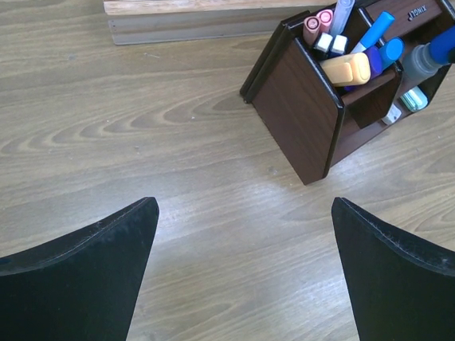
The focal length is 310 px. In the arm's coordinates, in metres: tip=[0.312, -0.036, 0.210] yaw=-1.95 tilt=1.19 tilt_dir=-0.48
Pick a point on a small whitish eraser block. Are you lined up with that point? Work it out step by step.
Small whitish eraser block: pixel (339, 46)
Spot straight below the gripper: (206, 237)
Gap right in the image ≈ 0.082 m
Gap up in the image ≈ 0.134 m
Image right, in the arm's axes = (cos(yaw), sin(yaw)) = (cos(-1.95), sin(-1.95)) = (-0.370, -0.929)
Image up, in the arm's axes = (-sin(yaw), cos(yaw)) = (0.929, -0.370)
Move = gap right × image right + gap up × image up = 0.082 × (-0.370, -0.929) + 0.134 × (0.929, -0.370) = (0.094, -0.126) m
Target = tip + move = (0.312, -0.036) + (0.094, -0.126) = (0.406, -0.162) m
Length of the move = √(0.094² + (-0.126)²) = 0.157 m
Lined up (within 0.02 m)? 0.157 ≥ 0.02, so no
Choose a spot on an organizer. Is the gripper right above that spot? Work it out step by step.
Organizer: pixel (317, 123)
Spot straight below the gripper: (206, 237)
Gap right in the image ≈ 0.086 m
Gap up in the image ≈ 0.094 m
Image right, in the arm's axes = (cos(yaw), sin(yaw)) = (cos(-1.95), sin(-1.95)) = (-0.370, -0.929)
Image up, in the arm's axes = (-sin(yaw), cos(yaw)) = (0.929, -0.370)
Move = gap right × image right + gap up × image up = 0.086 × (-0.370, -0.929) + 0.094 × (0.929, -0.370) = (0.056, -0.115) m
Target = tip + move = (0.312, -0.036) + (0.056, -0.115) = (0.368, -0.151) m
Length of the move = √(0.056² + (-0.115)²) = 0.128 m
Lined up (within 0.02 m)? 0.128 ≥ 0.02, so no
